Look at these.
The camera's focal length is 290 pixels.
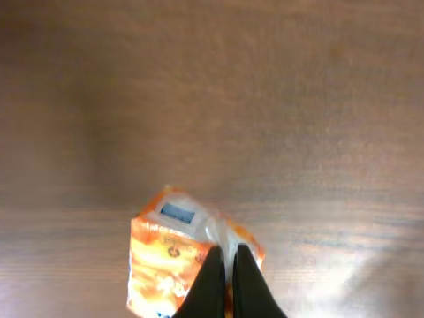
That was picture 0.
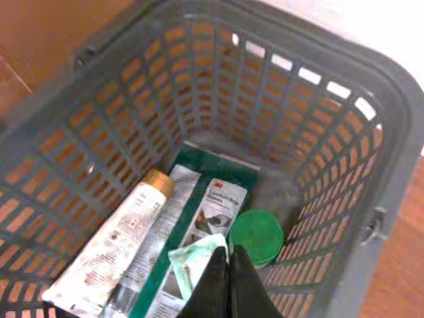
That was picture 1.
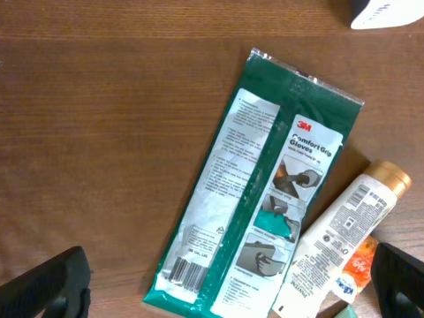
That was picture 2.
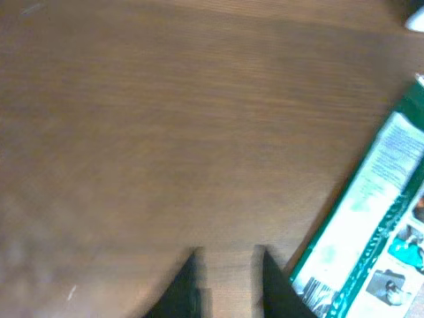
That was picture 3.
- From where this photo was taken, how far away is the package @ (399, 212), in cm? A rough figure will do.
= 30
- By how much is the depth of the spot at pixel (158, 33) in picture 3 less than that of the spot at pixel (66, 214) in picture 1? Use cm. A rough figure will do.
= 6
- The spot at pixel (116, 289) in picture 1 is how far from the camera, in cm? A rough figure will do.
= 39
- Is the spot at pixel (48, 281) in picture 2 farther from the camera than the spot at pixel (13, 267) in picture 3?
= No
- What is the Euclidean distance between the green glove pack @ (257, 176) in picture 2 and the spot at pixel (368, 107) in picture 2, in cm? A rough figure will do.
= 17
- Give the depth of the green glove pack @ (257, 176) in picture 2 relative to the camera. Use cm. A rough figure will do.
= 31
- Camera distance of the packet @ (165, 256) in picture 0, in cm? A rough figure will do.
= 10
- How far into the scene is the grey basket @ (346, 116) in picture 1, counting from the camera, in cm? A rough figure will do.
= 31
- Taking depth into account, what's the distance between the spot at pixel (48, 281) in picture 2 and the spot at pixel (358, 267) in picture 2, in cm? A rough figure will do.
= 34
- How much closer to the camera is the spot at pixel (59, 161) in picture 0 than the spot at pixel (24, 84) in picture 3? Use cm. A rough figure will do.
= 9
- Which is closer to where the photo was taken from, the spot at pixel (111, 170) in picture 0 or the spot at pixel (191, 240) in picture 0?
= spot at pixel (191, 240) in picture 0
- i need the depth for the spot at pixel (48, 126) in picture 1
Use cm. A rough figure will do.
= 27
